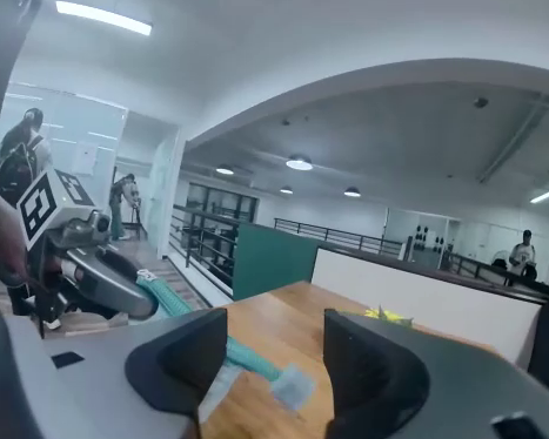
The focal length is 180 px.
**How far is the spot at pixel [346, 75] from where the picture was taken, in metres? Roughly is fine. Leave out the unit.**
1.0

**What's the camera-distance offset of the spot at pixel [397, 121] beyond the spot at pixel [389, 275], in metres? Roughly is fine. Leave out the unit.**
2.0

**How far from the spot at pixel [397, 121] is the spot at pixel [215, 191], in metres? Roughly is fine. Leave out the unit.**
4.6

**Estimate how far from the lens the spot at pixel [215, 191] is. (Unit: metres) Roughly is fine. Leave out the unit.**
4.9

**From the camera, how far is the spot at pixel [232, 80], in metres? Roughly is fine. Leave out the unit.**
2.1

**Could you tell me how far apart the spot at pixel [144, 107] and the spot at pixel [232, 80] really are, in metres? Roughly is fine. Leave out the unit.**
1.5

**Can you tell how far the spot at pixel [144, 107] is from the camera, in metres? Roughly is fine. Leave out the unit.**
2.1

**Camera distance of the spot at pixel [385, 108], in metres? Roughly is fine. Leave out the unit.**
2.5

